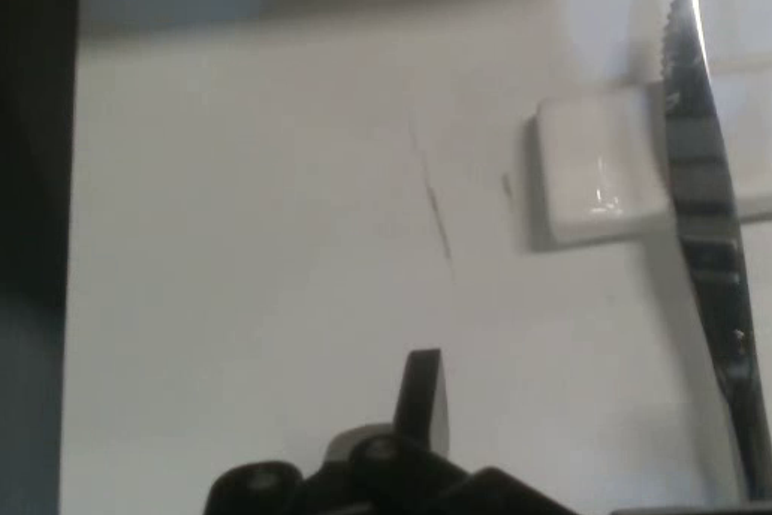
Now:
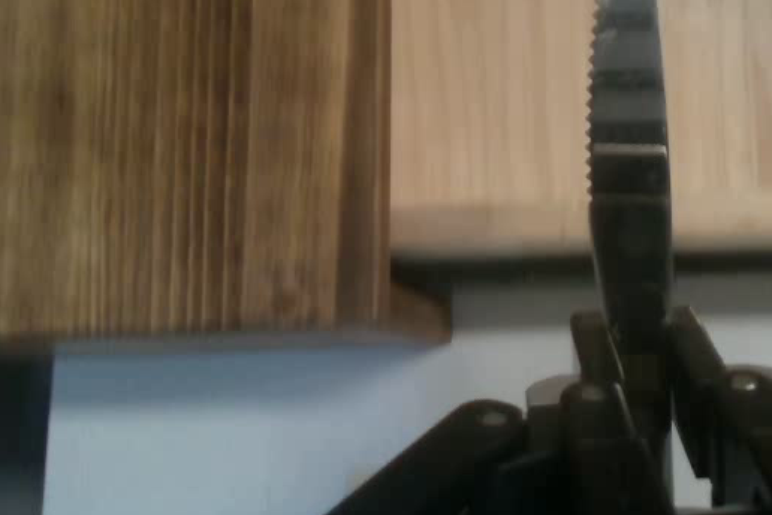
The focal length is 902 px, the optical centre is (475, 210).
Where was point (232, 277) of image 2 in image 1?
out of view
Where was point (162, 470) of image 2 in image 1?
[243, 116]
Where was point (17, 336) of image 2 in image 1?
out of view
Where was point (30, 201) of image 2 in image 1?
out of view
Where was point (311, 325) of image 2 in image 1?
out of view
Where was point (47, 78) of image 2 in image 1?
out of view
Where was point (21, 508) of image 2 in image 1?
[35, 186]
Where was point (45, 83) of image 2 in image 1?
out of view
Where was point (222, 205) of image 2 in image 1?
out of view
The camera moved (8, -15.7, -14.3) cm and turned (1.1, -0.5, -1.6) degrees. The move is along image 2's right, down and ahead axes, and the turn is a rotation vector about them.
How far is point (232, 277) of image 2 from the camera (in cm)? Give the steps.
Same point in image 1: out of view, so can't triangulate
Depth ~ 31.4 cm
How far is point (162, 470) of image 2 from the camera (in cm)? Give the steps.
Same point in image 1: (243, 116)
Lens distortion: small
Corrected for the turn = (243, 116) rotated by (-1.1, 0.5, 1.6) degrees = (254, 127)
Disparity in y = 127 - 470 = -343 px
Pixels from centre = 127 - 210 = -83 px
Depth = (focal length * move down - pixels from centre * move ahead) / disparity = (902 * (-15.7) - (-83) * (-14.3)) / (-343) = (-14161.4 - 1186.9) / (-343) = -15348.3 / (-343) = 44.7 cm
